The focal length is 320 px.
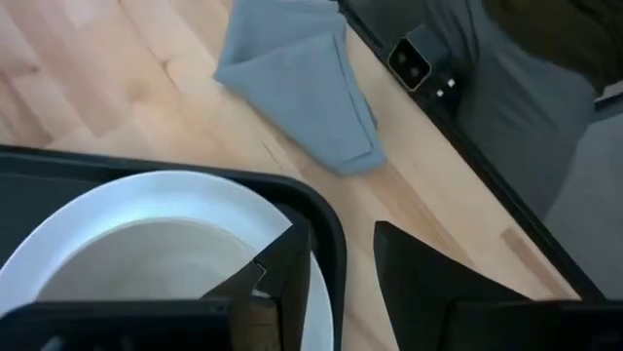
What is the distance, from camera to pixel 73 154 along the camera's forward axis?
31.0 cm

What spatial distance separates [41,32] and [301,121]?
0.349 meters

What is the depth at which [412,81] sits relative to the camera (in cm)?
35.5

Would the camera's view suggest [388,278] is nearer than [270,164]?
Yes

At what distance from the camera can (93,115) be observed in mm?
355

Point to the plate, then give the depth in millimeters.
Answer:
(195,190), 290 millimeters

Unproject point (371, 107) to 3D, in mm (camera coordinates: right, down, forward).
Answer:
(68, -85, 378)

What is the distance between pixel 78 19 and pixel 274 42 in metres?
0.250

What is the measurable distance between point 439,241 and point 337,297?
0.127 m

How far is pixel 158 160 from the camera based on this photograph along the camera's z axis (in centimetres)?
34.2

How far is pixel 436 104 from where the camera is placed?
354 millimetres

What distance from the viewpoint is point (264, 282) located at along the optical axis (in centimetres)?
6.4

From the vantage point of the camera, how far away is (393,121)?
0.374m

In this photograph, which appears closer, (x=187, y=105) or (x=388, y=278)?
(x=388, y=278)

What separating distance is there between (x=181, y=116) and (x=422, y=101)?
276mm

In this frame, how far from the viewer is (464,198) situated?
349mm

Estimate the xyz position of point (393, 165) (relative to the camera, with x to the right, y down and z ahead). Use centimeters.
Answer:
(9.0, -1.5, 35.6)

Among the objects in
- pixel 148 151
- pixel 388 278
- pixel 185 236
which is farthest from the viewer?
pixel 148 151
